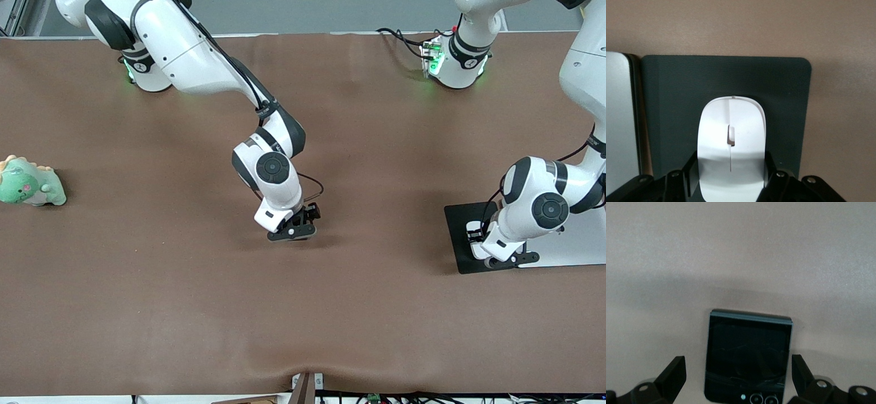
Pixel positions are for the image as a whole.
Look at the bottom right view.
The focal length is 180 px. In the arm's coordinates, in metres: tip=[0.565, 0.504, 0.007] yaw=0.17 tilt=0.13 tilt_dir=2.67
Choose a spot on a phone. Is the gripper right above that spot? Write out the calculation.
Phone: at (748, 359)
Going straight down, the gripper lands at: (738, 358)
Error right in the image ≈ 0.010 m
Error up in the image ≈ 0.001 m
Image right, in the arm's axes = (cos(yaw), sin(yaw)) = (cos(0.17), sin(0.17)) = (0.986, 0.169)
Image up, in the arm's axes = (-sin(yaw), cos(yaw)) = (-0.169, 0.986)
Move = error right * image right + error up * image up = 0.010 * (0.986, 0.169) + 0.001 * (-0.169, 0.986) = (0.010, 0.003) m
Goal = tip + move = (0.565, 0.504) + (0.010, 0.003) = (0.575, 0.507) m
Distance to move = sqrt(0.010^2 + 0.003^2) = 0.010 m
Lined up (within 0.02 m)? 0.010 < 0.02, so yes
